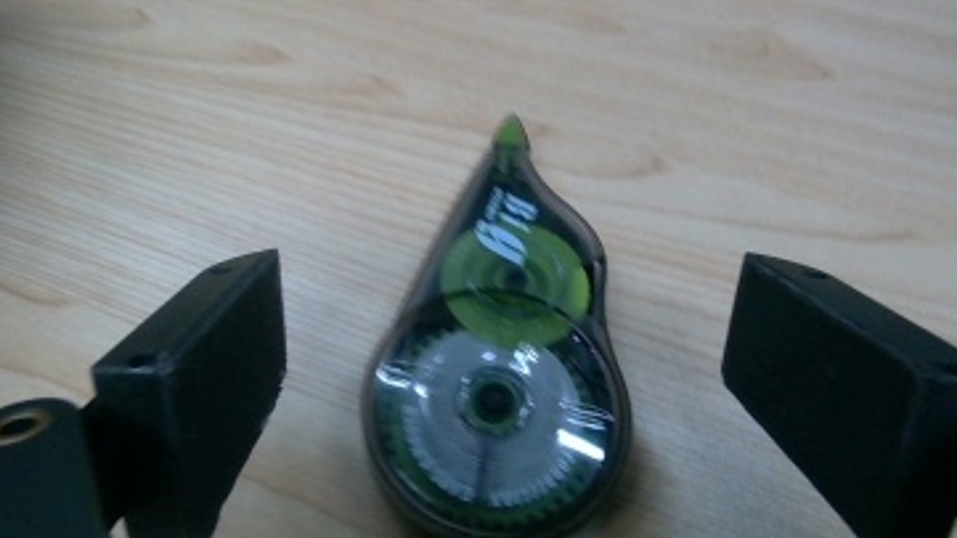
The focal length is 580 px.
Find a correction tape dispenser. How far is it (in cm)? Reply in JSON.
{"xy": [497, 412], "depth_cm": 10.2}
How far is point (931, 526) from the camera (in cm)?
6.6
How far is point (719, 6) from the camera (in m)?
0.202
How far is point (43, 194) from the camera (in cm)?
14.3
